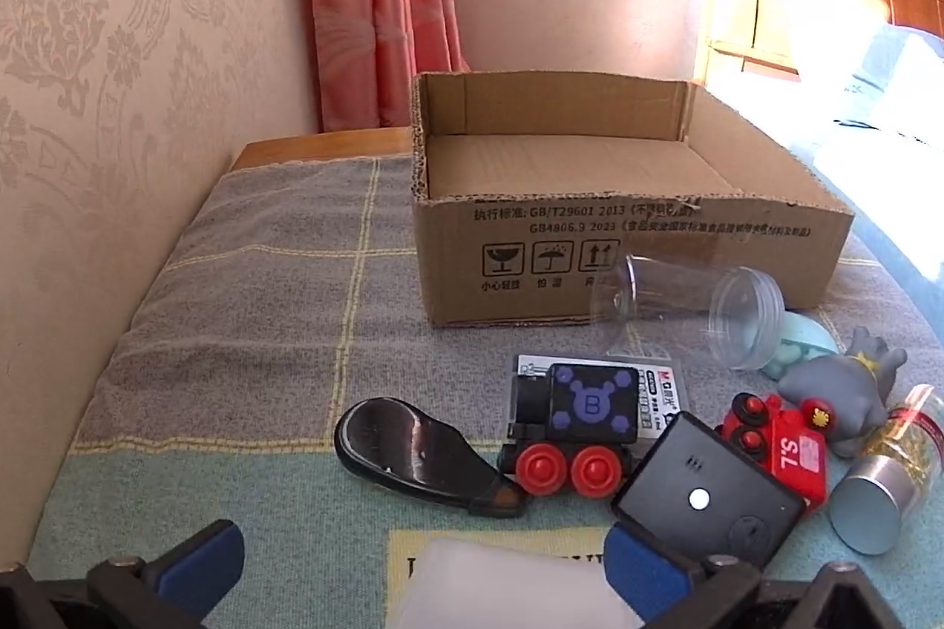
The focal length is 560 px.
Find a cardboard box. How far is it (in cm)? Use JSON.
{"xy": [540, 173], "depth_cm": 38.1}
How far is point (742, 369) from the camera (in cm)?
24.9
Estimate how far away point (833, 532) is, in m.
0.194
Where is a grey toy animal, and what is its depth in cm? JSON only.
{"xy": [841, 394], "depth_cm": 19.8}
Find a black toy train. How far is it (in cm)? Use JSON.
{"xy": [573, 417], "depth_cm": 20.2}
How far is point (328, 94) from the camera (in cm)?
82.9
